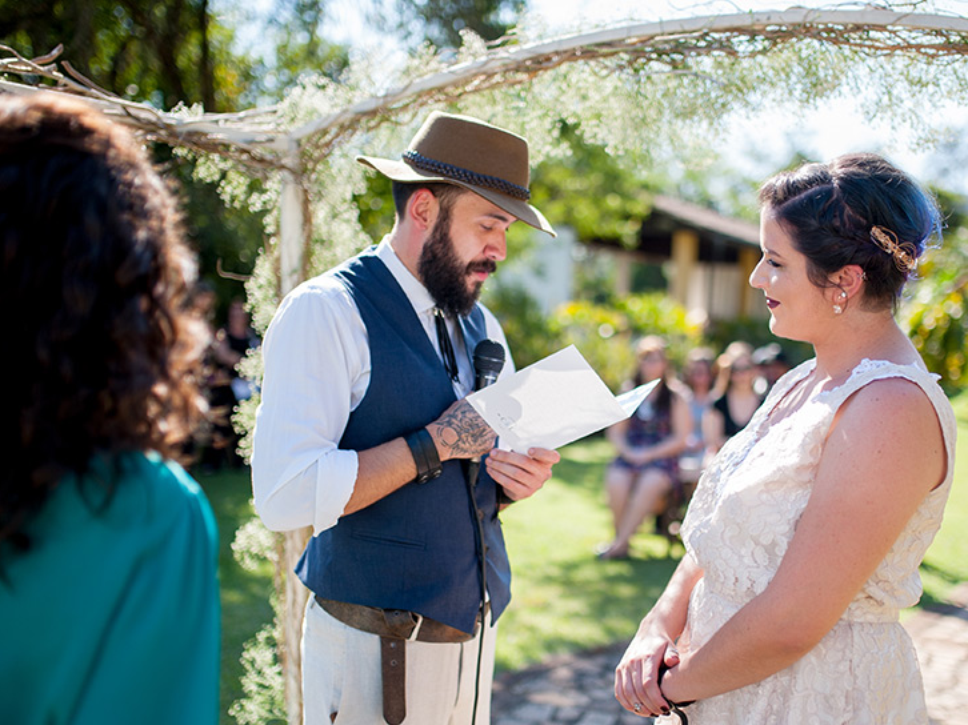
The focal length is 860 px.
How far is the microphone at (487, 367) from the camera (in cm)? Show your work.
Opposite edges: (486, 338), (486, 386)
Actual span parallel to the image plane ~ 13.2 cm
Span in the image = 386 - 338 = 48 px
Distance from the camera = focal length * actual span / span in the image = 860 * 13.2 / 48 = 236.5 cm
